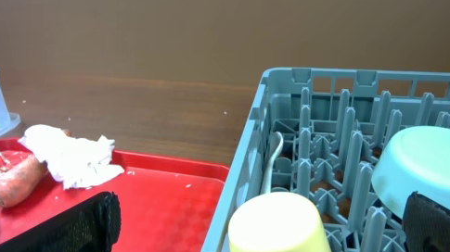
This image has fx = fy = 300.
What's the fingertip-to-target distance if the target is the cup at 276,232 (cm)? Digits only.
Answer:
8.6
